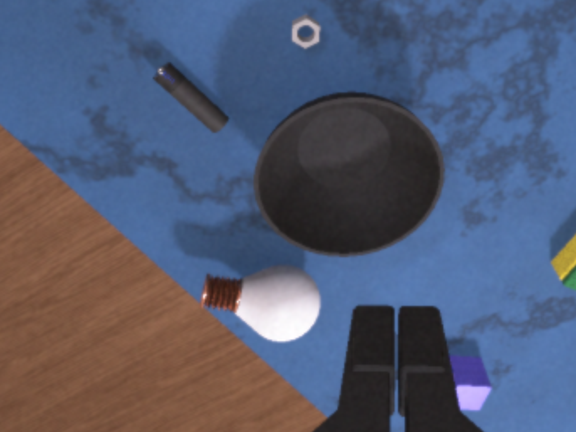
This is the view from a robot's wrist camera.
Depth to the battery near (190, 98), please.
From the lens, the battery near (190, 98) is about 0.363 m away.
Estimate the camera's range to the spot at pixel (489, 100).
The spot at pixel (489, 100) has a depth from the camera of 0.378 m.
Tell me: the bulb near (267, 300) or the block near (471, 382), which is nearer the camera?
Out of the bulb near (267, 300) and the block near (471, 382), closest to the camera is the bulb.
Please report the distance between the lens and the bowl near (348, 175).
The range from the camera to the bowl near (348, 175) is 0.410 m.
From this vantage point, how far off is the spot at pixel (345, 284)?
From the viewpoint of this photo, the spot at pixel (345, 284) is 0.480 m away.
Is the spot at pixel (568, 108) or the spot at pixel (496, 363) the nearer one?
Looking at the spot at pixel (568, 108) and the spot at pixel (496, 363), what sits nearer the lens is the spot at pixel (568, 108).
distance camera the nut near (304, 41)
The camera sees the nut near (304, 41) at a depth of 0.347 m.
